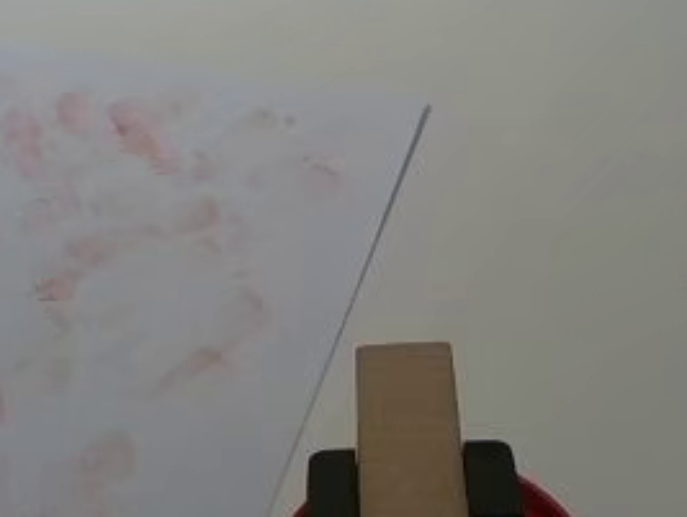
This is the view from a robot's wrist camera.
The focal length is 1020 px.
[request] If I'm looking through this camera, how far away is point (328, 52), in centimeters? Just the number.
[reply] 35.0
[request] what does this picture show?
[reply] a tan wooden-looking block held between two black gripper fingers, next to a white sheet with faint reddish smudges on a pale surface.
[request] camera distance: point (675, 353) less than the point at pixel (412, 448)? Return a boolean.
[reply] false
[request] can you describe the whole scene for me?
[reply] a white sheet covered in faded reddish and brownish smudges lies on the left, on a plain off-white surface. at the bottom, two black gripper fingers hold a tan block that looks wooden, with a bit of something red behind them. the right side is mostly empty and the lighting is fairly dim.
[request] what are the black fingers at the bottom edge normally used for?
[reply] gripping and holding things
